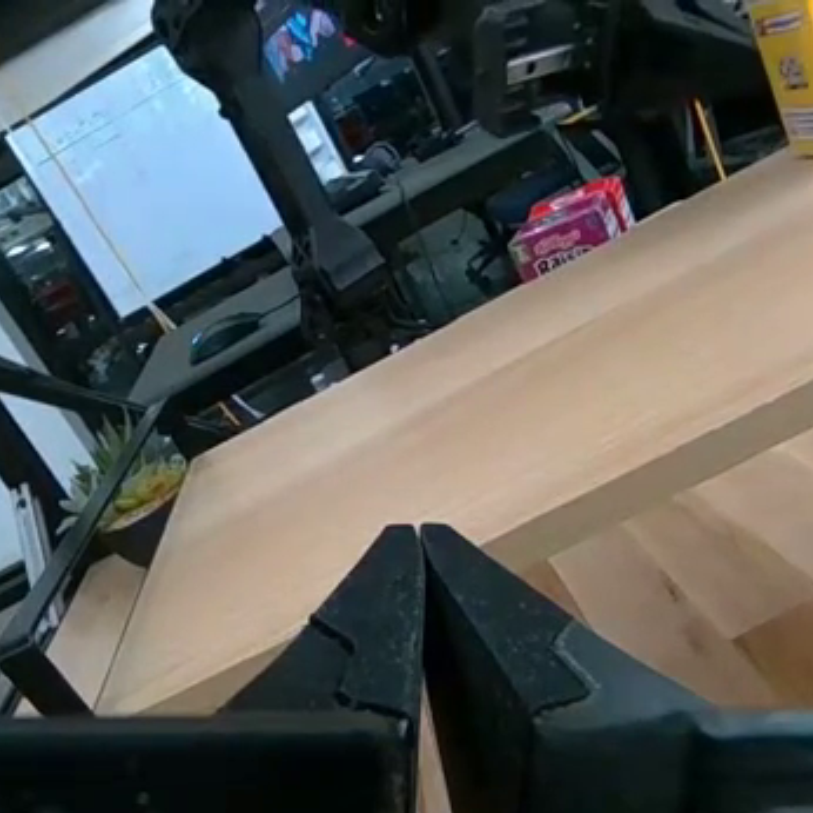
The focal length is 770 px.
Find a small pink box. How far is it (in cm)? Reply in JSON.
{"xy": [572, 224], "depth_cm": 56.8}
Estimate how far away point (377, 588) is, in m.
0.083
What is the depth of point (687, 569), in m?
0.355
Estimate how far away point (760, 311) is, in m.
0.215
